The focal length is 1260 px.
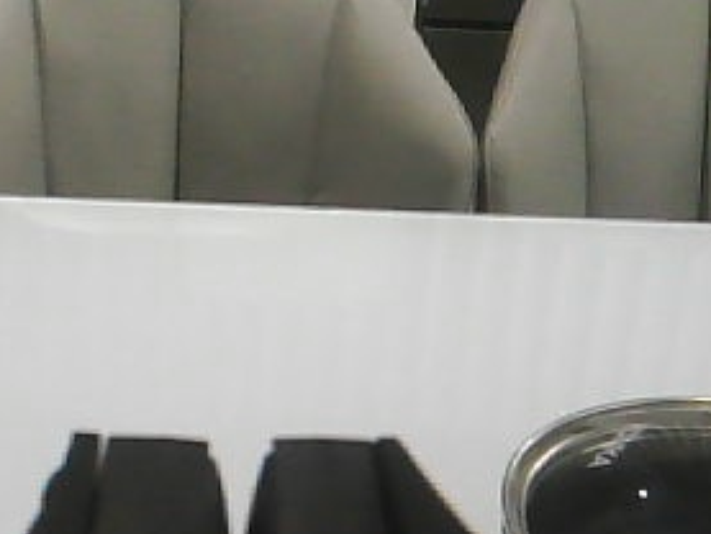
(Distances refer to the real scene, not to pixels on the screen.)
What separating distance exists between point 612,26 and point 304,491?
1156 millimetres

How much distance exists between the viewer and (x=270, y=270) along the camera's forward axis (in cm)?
77.0

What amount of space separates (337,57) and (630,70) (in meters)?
0.28

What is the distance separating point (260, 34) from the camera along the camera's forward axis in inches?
45.33

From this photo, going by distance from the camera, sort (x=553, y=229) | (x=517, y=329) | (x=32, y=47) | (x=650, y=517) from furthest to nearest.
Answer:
(x=32, y=47) > (x=553, y=229) > (x=517, y=329) > (x=650, y=517)

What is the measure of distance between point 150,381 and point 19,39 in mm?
562

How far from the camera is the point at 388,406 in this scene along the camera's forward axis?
2.004ft

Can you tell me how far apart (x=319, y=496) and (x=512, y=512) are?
0.844ft

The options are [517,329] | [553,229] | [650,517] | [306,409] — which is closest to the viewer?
[650,517]

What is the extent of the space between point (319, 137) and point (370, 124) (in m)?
0.05

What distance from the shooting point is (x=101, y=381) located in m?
0.60

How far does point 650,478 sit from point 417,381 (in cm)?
24.3

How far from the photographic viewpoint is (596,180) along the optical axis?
121.2cm

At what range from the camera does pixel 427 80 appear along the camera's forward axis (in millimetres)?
1122

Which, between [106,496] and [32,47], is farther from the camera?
[32,47]

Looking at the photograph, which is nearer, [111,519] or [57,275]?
[111,519]

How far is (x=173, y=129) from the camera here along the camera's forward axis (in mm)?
1165

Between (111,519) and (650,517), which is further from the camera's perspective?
(650,517)

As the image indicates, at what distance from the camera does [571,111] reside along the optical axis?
1182 millimetres

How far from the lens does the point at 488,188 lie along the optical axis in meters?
1.11

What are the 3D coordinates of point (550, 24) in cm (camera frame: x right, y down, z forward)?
(18.0, -22.5, 118.4)

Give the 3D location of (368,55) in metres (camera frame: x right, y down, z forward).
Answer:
(0.011, -0.190, 1.129)

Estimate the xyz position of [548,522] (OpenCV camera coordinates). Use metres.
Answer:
(0.054, 0.073, 0.370)
